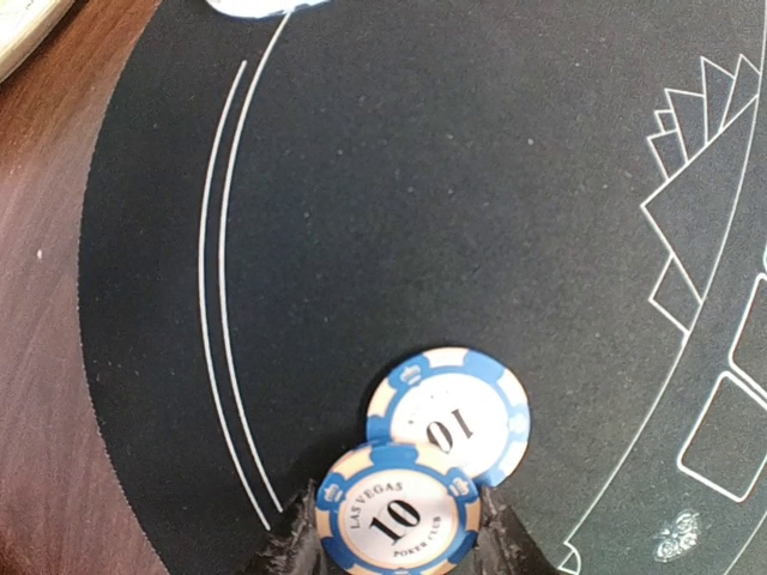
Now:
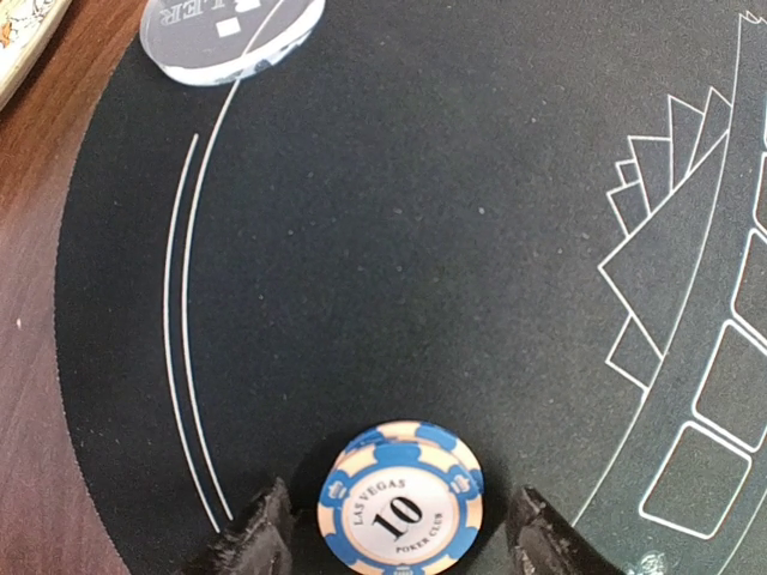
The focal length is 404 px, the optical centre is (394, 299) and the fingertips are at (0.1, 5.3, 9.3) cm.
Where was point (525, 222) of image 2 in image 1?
[572, 156]
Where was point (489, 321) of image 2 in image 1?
[538, 248]
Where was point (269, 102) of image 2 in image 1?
[321, 32]
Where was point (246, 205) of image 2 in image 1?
[295, 126]
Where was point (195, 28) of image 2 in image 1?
out of view
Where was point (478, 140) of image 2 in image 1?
[526, 78]
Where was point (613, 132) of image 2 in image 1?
[651, 83]
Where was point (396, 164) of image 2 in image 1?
[447, 93]
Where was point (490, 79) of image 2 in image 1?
[536, 25]
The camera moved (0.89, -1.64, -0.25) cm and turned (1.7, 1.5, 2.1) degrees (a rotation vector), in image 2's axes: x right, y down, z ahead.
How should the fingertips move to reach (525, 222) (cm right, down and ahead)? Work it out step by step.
Same point in image 1: (572, 156)
Lens distortion: too large to triangulate
Depth ≈ 10.0 cm
Right of the camera ≈ 3.4 cm
Down from the camera ≈ -2.0 cm
Offset = (right, down, depth) - fingertips = (3.4, -2.0, 10.0) - (0.1, 5.3, 9.3) = (3.3, -7.3, 0.7) cm
If I closed now, would that point be between the fingertips? no
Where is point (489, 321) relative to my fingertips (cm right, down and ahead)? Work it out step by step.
Same point in image 1: (538, 248)
Lens distortion: small
Corrected for the turn = (538, 248) rotated by (-1.7, -1.5, -2.1) degrees = (524, 256)
Parallax in y = 256 - 321 = -65 px
Pixels from centre = 256 - 299 = -43 px
Depth = (focal length × move down - pixels from centre × move ahead) / parallax = (404 × (-1.64) - (-43) × (-0.25)) / (-65) = (-662.56 - 10.75) / (-65) = -673.31 / (-65) = 10.4 cm
Right of the camera = (x - centre x) × depth / focal length = (489 - 394) × 10.4 / 404 = 2.4 cm
Down from the camera = (y - centre y) × depth / focal length = (321 - 299) × 10.4 / 404 = 0.6 cm
Offset = (right, down, depth) - fingertips = (2.4, 0.6, 10.4) - (0.1, 5.3, 9.3) = (2.3, -4.7, 1.1) cm
If I closed now, would that point be between the fingertips? no
